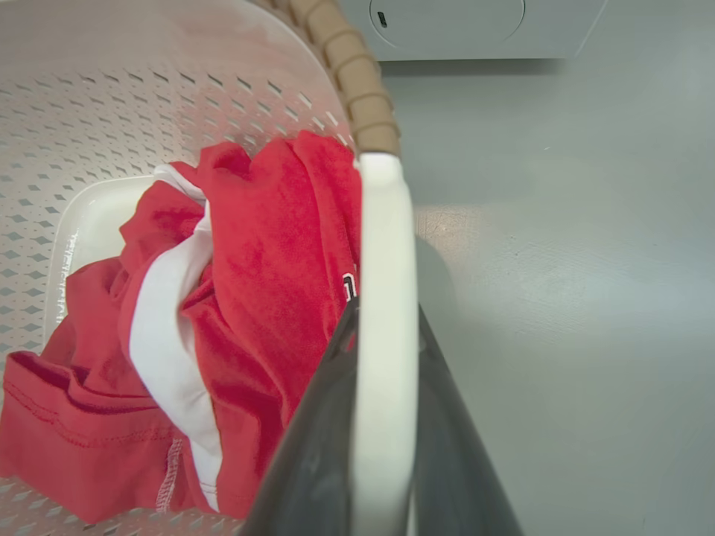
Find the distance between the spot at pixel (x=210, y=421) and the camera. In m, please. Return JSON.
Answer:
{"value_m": 0.174}
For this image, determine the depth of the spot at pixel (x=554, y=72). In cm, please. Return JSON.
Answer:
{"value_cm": 21.6}
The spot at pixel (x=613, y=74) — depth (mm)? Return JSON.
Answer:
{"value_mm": 206}
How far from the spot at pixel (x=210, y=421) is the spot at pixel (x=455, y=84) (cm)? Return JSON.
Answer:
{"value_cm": 23.5}
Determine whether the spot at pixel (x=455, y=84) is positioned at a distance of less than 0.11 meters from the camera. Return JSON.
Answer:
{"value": false}
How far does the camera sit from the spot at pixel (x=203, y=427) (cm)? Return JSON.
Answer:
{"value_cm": 17.5}
